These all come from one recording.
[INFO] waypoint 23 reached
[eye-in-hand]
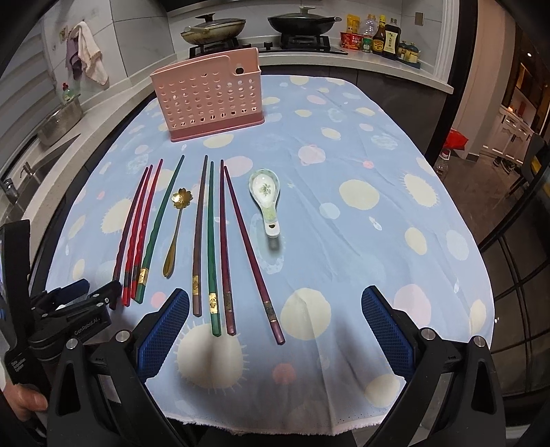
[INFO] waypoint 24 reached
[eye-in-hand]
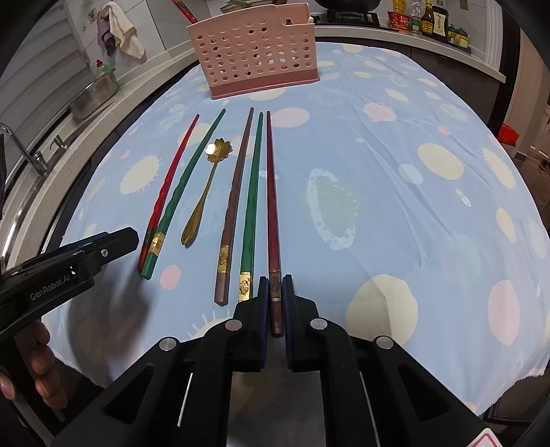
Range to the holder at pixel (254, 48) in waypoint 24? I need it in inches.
8.9 in or so.

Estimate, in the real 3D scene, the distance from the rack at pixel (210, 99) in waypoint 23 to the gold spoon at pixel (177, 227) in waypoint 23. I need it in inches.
Roughly 8.9 in.

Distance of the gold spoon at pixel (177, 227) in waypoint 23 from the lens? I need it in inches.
Its depth is about 9.3 in.

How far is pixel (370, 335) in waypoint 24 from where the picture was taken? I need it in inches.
Maybe 3.9 in.

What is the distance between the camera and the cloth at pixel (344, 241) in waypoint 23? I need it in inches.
8.5 in, roughly.

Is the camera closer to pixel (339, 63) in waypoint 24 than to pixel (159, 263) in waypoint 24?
No

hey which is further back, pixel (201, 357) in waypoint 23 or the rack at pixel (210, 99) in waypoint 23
The farther one is the rack at pixel (210, 99) in waypoint 23.

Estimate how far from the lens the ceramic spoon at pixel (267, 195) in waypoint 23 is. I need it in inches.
I'd estimate 9.9 in.

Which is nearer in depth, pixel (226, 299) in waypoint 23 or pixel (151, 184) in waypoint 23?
Pixel (226, 299) in waypoint 23, it seems.

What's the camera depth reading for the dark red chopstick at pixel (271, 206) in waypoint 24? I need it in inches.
Roughly 6.2 in.

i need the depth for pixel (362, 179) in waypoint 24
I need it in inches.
Approximately 6.2 in.

